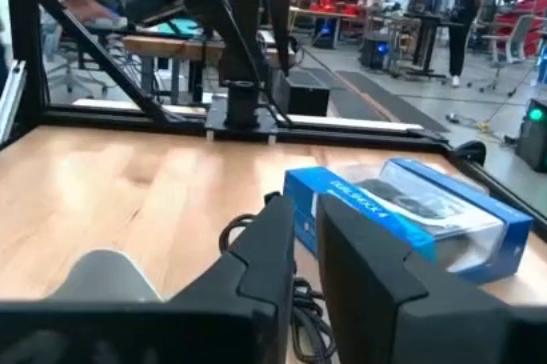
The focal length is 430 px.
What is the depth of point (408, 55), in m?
5.903
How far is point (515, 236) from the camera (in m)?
0.422
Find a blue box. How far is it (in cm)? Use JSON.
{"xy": [464, 230], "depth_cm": 40.1}
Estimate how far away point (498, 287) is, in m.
0.423
